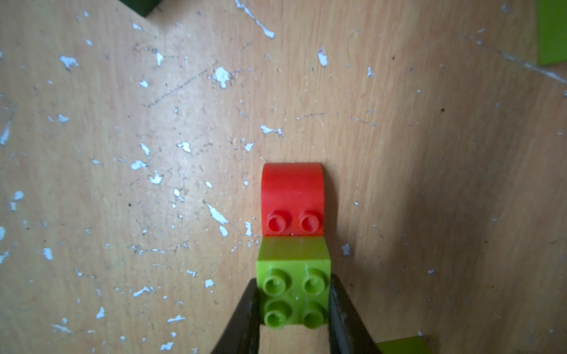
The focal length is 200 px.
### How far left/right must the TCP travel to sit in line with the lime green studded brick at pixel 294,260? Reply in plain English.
The left/right gap between the gripper fingers and the lime green studded brick at pixel 294,260 measures 0.002 m to the right.

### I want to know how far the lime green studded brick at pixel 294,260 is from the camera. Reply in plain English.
Relative to the camera, the lime green studded brick at pixel 294,260 sits at a depth of 0.081 m.

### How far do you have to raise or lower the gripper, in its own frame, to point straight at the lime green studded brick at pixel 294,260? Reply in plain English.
In the tool frame, the lime green studded brick at pixel 294,260's up/down displacement from the approach line is 0.023 m up.

